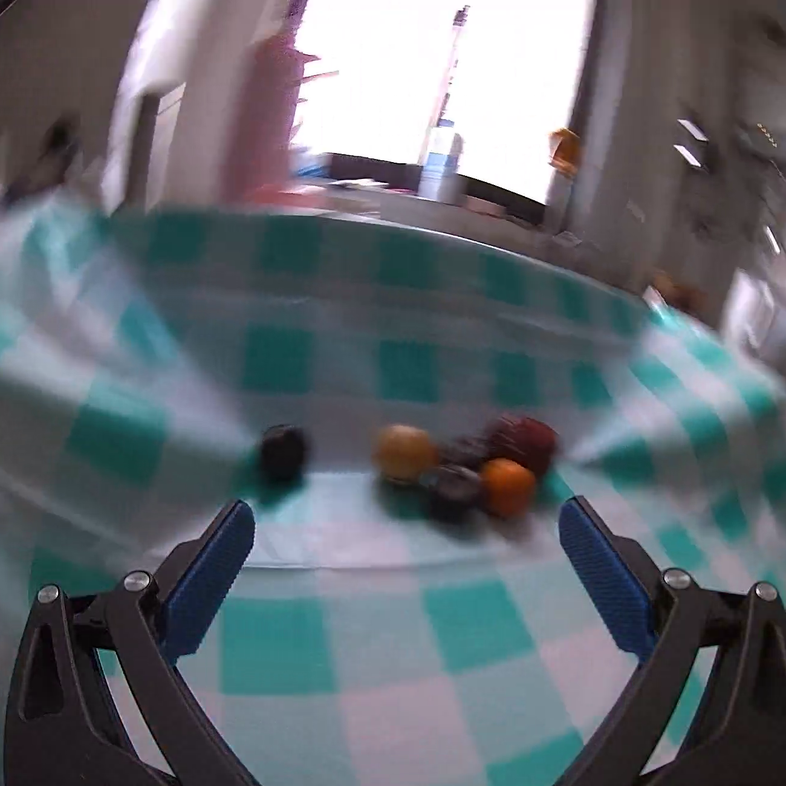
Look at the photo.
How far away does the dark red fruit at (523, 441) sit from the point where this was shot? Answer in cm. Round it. 29 cm
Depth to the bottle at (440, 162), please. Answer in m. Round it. 0.87 m
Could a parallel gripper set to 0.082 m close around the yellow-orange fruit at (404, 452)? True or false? true
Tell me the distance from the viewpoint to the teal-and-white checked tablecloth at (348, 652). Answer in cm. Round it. 16 cm
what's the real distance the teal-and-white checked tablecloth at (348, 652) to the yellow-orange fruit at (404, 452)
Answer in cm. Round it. 14 cm
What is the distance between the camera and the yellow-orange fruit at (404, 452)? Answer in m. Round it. 0.26 m
